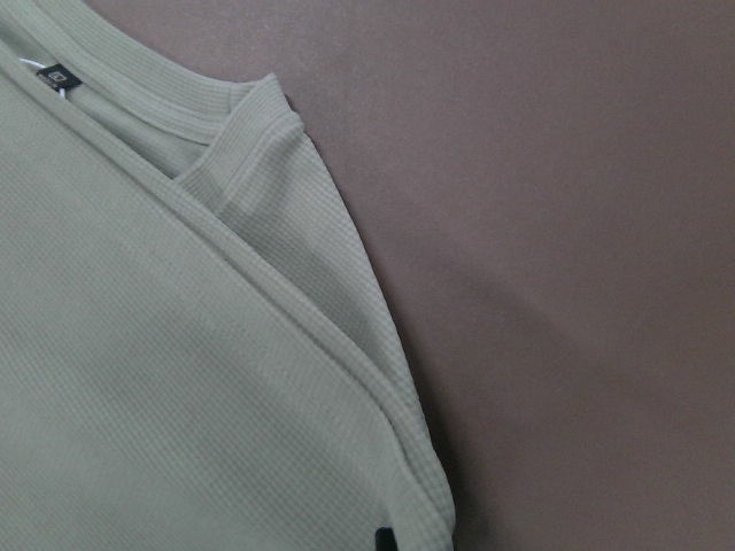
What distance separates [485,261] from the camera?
18.6cm

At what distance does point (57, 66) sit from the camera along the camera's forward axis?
0.729 feet

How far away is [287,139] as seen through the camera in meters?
0.194

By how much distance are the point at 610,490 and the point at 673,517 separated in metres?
0.020

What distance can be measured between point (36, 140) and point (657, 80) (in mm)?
240

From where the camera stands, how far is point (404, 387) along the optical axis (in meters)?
0.161

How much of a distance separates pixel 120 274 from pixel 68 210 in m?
0.037

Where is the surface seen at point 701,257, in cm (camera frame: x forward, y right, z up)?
(17.5, 11.0, 0.5)

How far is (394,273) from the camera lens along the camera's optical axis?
190 millimetres

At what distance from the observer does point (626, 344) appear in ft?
0.577

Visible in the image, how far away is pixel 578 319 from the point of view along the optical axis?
0.179 metres

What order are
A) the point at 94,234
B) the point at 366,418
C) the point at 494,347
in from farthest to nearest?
the point at 94,234 → the point at 494,347 → the point at 366,418

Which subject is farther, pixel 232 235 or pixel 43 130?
pixel 43 130

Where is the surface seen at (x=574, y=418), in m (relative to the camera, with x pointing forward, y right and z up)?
(0.176, 0.068, -0.048)

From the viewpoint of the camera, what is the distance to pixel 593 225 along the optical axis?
0.596ft

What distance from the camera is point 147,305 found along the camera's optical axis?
0.196 metres

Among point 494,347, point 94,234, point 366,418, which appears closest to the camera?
point 366,418

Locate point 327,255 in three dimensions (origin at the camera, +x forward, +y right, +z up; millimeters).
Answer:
(191, -15, 7)

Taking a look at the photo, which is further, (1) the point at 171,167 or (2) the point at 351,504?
(1) the point at 171,167

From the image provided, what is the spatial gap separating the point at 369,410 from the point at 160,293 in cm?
9.2

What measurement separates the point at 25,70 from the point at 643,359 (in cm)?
26.3

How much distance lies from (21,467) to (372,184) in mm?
169

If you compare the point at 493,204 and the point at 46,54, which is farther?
the point at 46,54
